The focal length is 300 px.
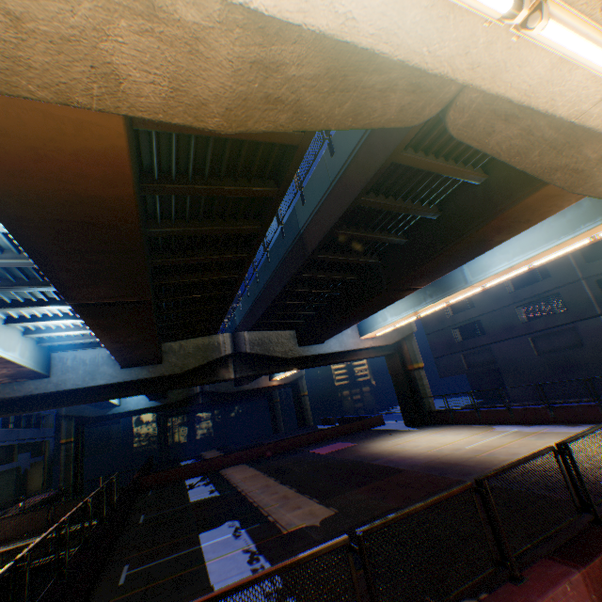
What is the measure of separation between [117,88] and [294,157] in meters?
4.72

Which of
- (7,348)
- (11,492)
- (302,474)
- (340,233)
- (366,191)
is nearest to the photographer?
(366,191)

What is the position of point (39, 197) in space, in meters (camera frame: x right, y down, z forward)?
(-4.10, -1.63, 4.71)

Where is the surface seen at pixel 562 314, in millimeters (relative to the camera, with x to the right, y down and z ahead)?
(21622, 1126, 24844)

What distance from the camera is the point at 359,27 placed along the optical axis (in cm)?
204

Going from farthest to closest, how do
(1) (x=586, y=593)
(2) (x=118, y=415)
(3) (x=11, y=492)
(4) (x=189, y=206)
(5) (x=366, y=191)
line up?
1. (2) (x=118, y=415)
2. (3) (x=11, y=492)
3. (5) (x=366, y=191)
4. (4) (x=189, y=206)
5. (1) (x=586, y=593)

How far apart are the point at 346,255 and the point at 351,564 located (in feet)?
34.5

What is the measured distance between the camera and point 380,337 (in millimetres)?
25016

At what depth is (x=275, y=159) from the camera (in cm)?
738

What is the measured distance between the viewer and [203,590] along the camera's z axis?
740 cm

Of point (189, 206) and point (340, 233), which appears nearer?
point (189, 206)

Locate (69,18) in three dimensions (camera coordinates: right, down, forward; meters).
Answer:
(-1.68, -2.05, 2.18)

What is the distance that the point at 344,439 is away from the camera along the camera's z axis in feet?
84.3

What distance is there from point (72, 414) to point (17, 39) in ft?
149

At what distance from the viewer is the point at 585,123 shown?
3381mm

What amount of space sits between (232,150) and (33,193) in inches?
149

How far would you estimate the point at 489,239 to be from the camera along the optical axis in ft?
32.6

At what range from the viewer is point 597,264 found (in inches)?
925

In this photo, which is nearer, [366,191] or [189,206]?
[189,206]

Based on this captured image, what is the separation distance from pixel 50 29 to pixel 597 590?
876 cm

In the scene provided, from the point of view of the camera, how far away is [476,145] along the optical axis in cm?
531

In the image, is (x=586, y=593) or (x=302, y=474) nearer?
(x=586, y=593)

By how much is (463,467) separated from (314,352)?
11.7 meters
